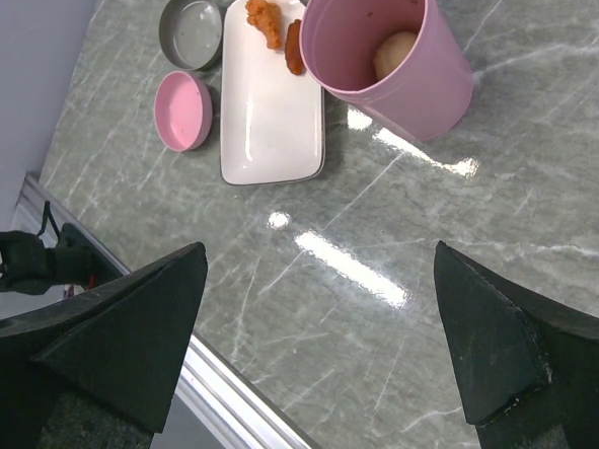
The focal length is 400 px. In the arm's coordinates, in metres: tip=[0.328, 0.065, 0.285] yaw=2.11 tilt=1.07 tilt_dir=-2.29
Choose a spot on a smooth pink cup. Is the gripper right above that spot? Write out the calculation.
Smooth pink cup: at (366, 2)
Going straight down, the gripper lands at: (468, 249)
Gap right in the image ≈ -0.055 m
Gap up in the image ≈ 0.214 m
Image right, in the arm's axes = (cos(yaw), sin(yaw)) = (cos(2.11), sin(2.11)) = (-0.513, 0.858)
Image up, in the arm's axes = (-sin(yaw), cos(yaw)) = (-0.858, -0.513)
Move = gap right · image right + gap up · image up = -0.055 · (-0.513, 0.858) + 0.214 · (-0.858, -0.513) = (-0.155, -0.157) m
Goal = tip + move = (0.328, 0.065) + (-0.155, -0.157) = (0.173, -0.092) m
Length of the move = √((-0.155)² + (-0.157)²) = 0.221 m
Lined up (within 0.02 m)? 0.221 ≥ 0.02, so no
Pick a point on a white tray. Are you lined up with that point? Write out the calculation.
White tray: at (271, 106)
Going straight down, the gripper lands at: (468, 249)
Gap right in the image ≈ -0.232 m
Gap up in the image ≈ 0.181 m
Image right, in the arm's axes = (cos(yaw), sin(yaw)) = (cos(2.11), sin(2.11)) = (-0.513, 0.858)
Image up, in the arm's axes = (-sin(yaw), cos(yaw)) = (-0.858, -0.513)
Move = gap right · image right + gap up · image up = -0.232 · (-0.513, 0.858) + 0.181 · (-0.858, -0.513) = (-0.036, -0.292) m
Goal = tip + move = (0.328, 0.065) + (-0.036, -0.292) = (0.292, -0.227) m
Length of the move = √((-0.036)² + (-0.292)²) = 0.294 m
Lined up (within 0.02 m)? 0.294 ≥ 0.02, so no
